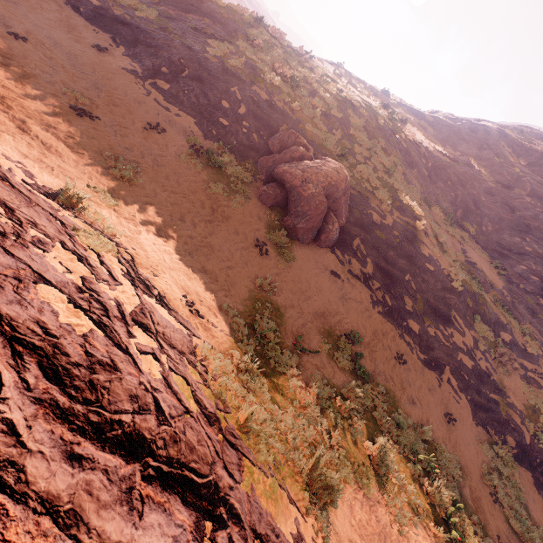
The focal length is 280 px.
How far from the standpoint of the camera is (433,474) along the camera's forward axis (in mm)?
7660

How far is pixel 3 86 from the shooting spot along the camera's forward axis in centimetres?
698

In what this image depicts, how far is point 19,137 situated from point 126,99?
20.5ft

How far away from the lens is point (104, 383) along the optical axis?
2.31 m

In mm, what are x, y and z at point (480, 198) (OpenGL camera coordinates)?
(17690, 6166, -23492)

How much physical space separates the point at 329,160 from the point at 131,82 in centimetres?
892

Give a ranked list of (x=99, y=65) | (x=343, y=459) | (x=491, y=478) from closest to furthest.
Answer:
(x=343, y=459) → (x=491, y=478) → (x=99, y=65)

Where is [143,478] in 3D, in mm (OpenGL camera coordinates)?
(-906, -1469, -1979)

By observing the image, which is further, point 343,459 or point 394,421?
point 394,421

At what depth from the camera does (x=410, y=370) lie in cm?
1080

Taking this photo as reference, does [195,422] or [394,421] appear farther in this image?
[394,421]

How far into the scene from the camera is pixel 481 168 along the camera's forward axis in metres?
26.3

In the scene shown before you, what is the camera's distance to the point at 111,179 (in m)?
7.26

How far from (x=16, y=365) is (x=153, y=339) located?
1.95 metres

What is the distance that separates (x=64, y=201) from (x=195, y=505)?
16.9ft

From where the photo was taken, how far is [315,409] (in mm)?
5938

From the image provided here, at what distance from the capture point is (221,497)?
2648 mm

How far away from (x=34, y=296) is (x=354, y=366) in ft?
26.9

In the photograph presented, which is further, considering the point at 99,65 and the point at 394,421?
the point at 99,65

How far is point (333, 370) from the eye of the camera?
7.96 meters

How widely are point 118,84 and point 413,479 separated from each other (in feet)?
54.1

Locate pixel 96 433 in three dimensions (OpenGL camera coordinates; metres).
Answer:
(-1.18, -1.09, -1.89)

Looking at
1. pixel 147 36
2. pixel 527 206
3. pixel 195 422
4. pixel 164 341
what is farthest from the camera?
pixel 527 206
